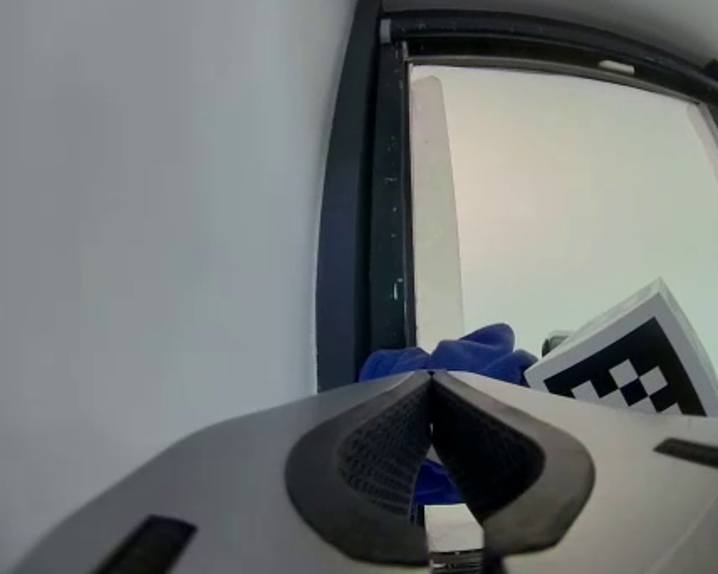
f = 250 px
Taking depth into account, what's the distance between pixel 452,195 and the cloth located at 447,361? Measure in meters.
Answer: approx 0.243m
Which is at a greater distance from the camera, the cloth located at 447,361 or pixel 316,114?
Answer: That would be pixel 316,114.
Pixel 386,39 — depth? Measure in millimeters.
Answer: The camera is 280mm from pixel 386,39.
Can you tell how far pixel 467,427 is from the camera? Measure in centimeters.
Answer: I'd estimate 8.1cm.
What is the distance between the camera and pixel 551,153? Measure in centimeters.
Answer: Close to 28.6cm.
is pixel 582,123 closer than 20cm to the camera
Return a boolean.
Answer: false
